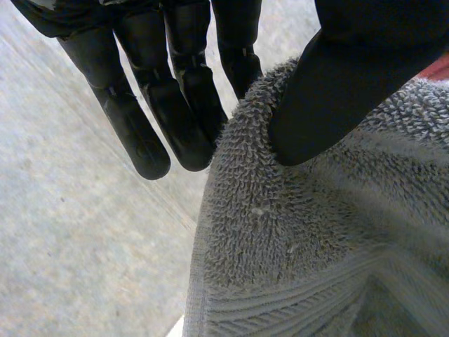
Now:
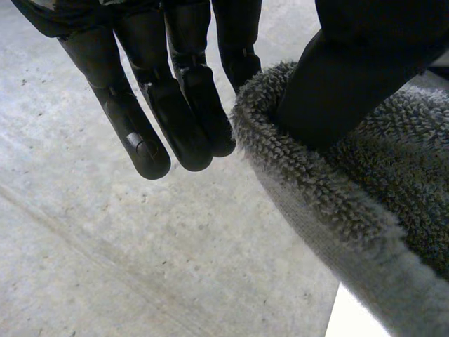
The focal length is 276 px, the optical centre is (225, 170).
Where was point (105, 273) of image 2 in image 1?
[39, 78]
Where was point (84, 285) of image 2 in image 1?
[9, 81]
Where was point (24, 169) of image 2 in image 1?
out of view
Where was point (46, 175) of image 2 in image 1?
out of view
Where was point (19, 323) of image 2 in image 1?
out of view
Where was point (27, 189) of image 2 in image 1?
out of view
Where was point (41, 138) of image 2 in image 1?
out of view
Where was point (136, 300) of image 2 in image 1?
[71, 117]
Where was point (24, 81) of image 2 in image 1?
out of view
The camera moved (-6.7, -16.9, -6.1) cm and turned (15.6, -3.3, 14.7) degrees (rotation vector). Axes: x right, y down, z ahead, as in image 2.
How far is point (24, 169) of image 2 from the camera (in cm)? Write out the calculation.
In image 1: out of view, so can't triangulate
Depth ≈ 68.0 cm
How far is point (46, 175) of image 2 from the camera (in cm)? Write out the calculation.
In image 1: out of view, so can't triangulate
Depth ≈ 68.8 cm
